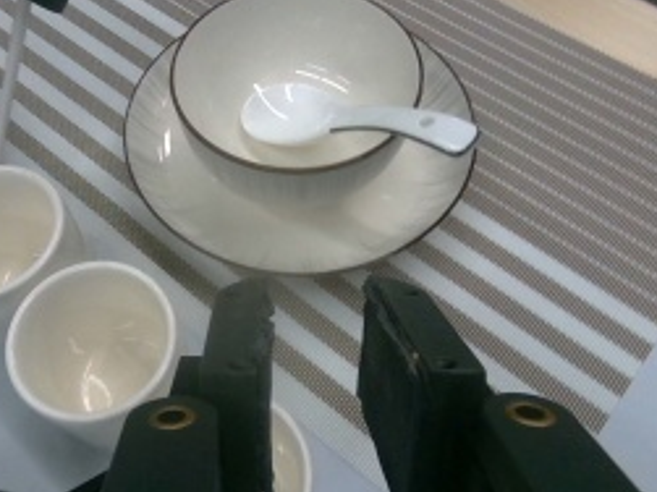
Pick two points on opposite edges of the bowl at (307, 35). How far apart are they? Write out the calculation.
Physical span ~ 11.2 cm
Opposite edges: (171, 78), (420, 78)
Apparent span = 420 - 171 = 249 px
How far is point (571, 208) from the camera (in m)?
0.307
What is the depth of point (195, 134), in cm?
24.1
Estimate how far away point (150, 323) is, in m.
0.234
